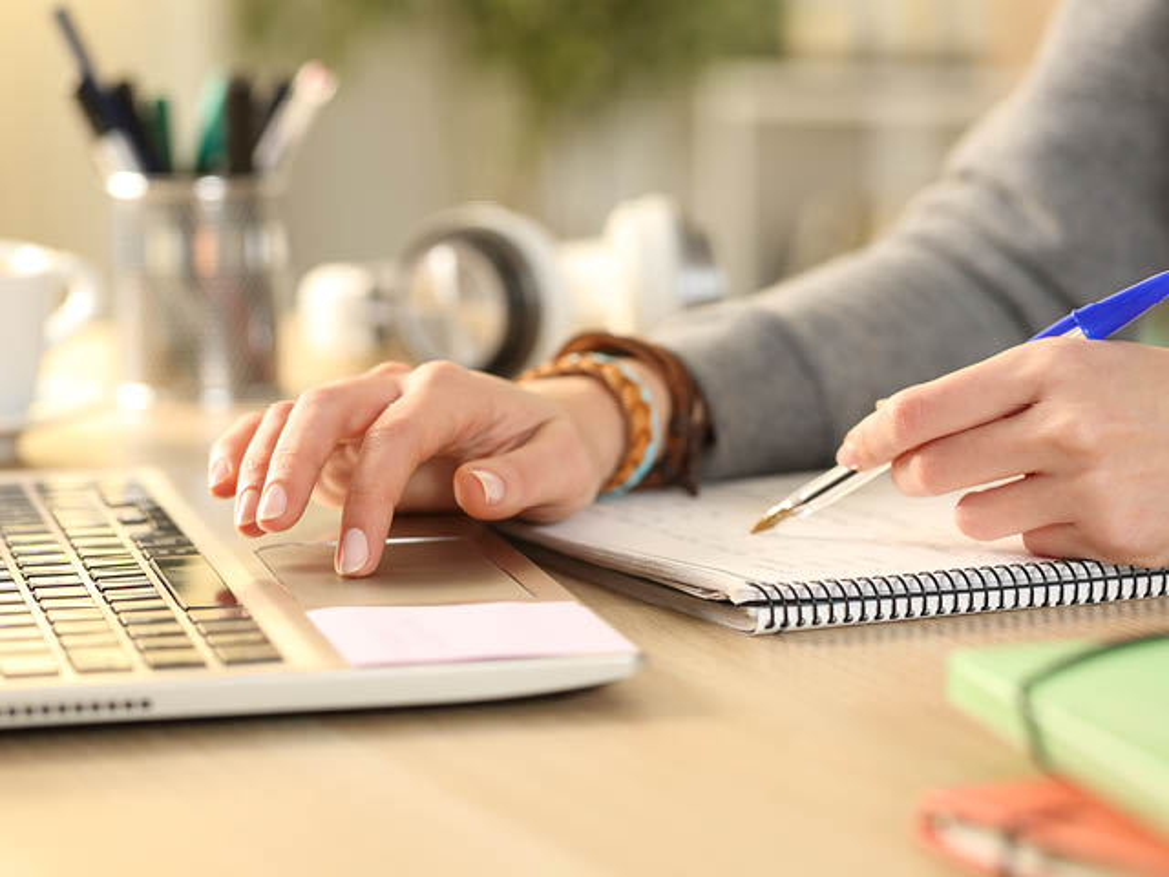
Estimate the physical length of the pink sticky note near (466, 634) from the picture.
I'd put the pink sticky note near (466, 634) at 7.5 cm.
Figure out whether the pink sticky note near (466, 634) or the beaded bracelet near (629, 408) is nearer the camera.
Going with the pink sticky note.
What's the straight distance from the notebook page near (769, 556) over to the pink sticky note near (466, 634)?
Roughly 11.1 cm in a straight line.
